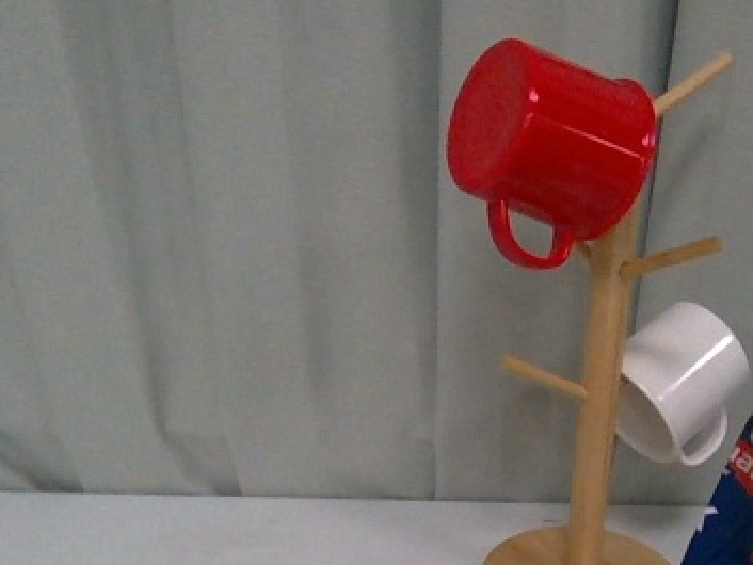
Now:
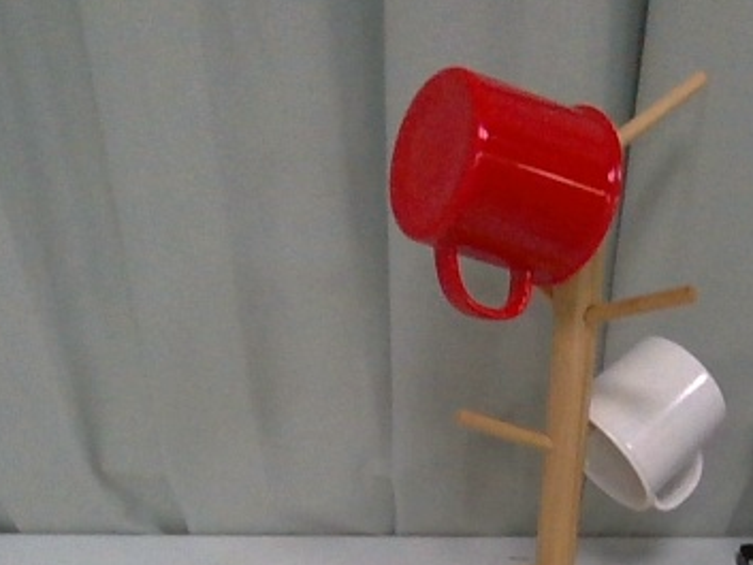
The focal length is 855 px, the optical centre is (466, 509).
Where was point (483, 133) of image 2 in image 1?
[533, 96]
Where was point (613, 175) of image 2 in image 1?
[647, 140]
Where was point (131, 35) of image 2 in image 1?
[215, 21]
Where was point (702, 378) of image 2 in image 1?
[729, 339]
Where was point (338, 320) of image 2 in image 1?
[389, 288]
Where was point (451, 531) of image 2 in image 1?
[487, 496]
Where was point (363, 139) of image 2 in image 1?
[418, 118]
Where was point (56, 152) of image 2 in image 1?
[141, 128]
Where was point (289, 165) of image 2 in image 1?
[350, 141]
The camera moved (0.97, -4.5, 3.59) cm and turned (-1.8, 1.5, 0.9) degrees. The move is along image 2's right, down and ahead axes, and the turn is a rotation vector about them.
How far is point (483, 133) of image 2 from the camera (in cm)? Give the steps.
Match in image 1: (533, 96)
Lens distortion: small
Corrected for the turn = (533, 96) rotated by (1.8, -1.5, -0.9) degrees = (505, 62)
Disparity in y = 62 - 133 = -71 px
Pixels from centre = 62 - 509 = -447 px
Depth = (focal length * move down - pixels from centre * move ahead) / disparity = (855 * (-4.5) - (-447) * 3.59) / (-71) = (-3847.5 - (-1604.73)) / (-71) = -2242.77 / (-71) = 31.6 cm
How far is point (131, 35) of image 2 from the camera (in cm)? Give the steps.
Match in image 1: (215, 21)
Lens distortion: small
Corrected for the turn = (215, 21) rotated by (1.8, -1.5, -0.9) degrees = (177, -15)
Disparity in y = -15 - 35 = -50 px
Pixels from centre = -15 - 509 = -524 px
Depth = (focal length * move down - pixels from centre * move ahead) / disparity = (855 * (-4.5) - (-524) * 3.59) / (-50) = (-3847.5 - (-1881.16)) / (-50) = -1966.34 / (-50) = 39.3 cm
